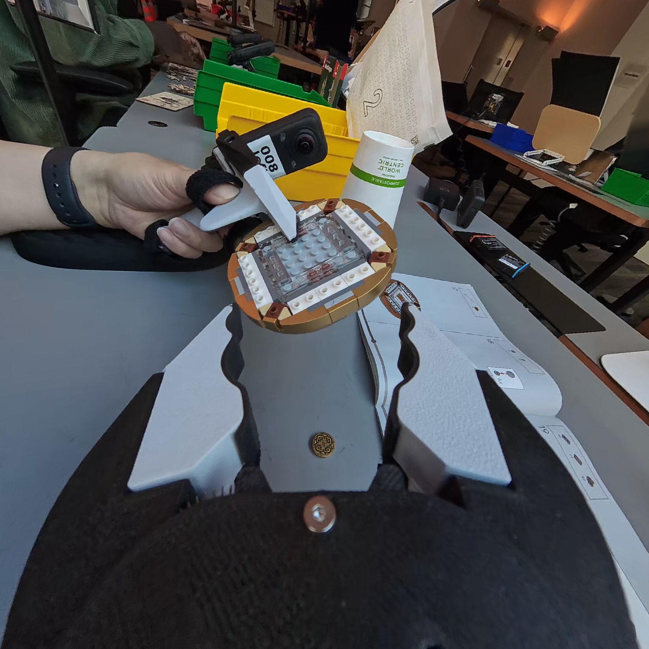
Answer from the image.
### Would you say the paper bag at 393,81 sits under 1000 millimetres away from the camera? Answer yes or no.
Yes

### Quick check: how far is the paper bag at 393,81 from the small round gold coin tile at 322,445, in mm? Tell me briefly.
I'd say 530 millimetres.

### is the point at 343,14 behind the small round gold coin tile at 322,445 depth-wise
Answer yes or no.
Yes

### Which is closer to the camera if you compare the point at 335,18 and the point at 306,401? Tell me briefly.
It looks like the point at 306,401 is nearer.

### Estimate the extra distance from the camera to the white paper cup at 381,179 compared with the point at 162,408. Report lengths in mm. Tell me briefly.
238 millimetres more distance.

